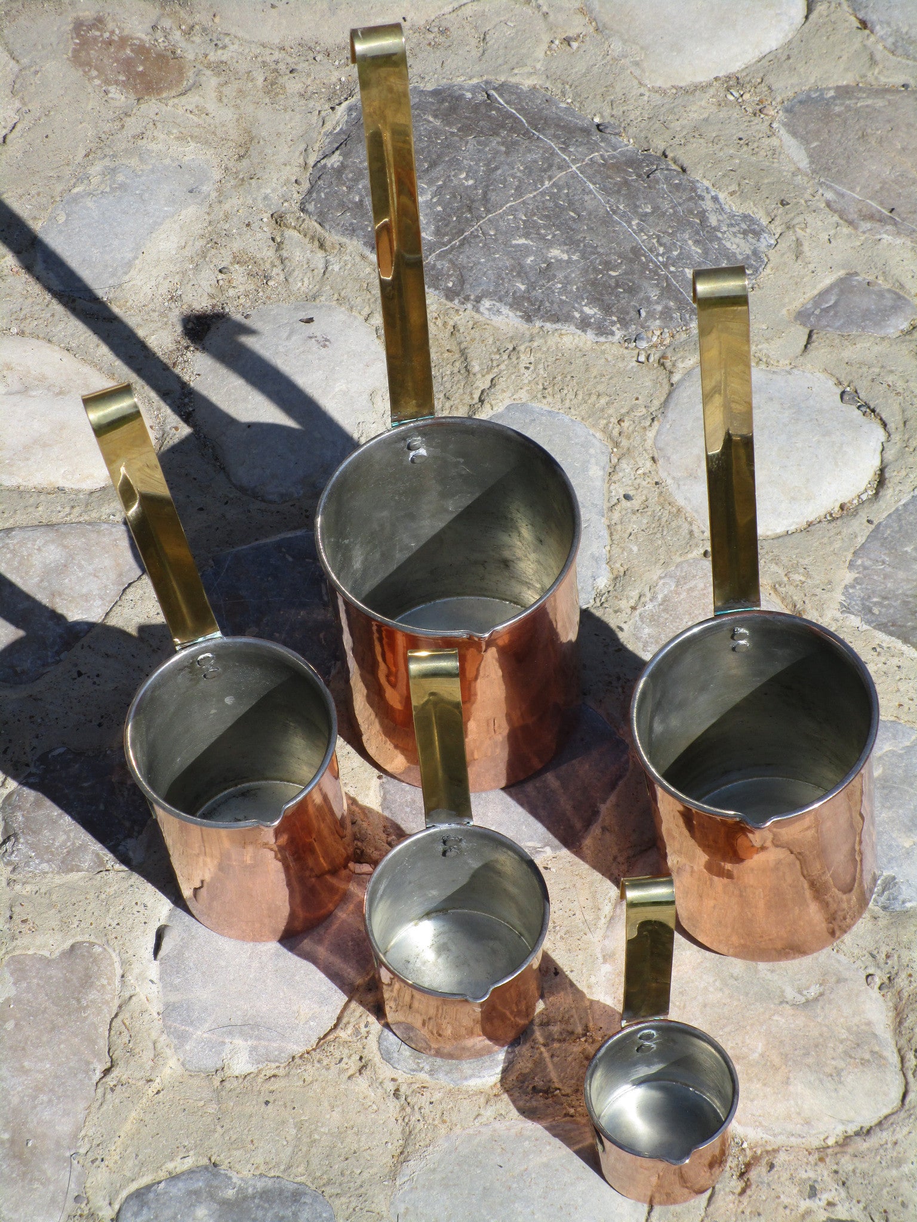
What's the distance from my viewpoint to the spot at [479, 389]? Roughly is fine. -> Around 76 centimetres.
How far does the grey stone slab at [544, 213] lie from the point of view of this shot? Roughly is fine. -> Around 80 centimetres.
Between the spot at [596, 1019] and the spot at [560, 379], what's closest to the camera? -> The spot at [596, 1019].
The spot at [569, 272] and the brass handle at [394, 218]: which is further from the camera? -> The spot at [569, 272].
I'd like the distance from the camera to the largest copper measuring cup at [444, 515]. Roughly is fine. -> Around 72 centimetres.
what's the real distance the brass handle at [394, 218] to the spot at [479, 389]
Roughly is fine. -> Around 12 centimetres.
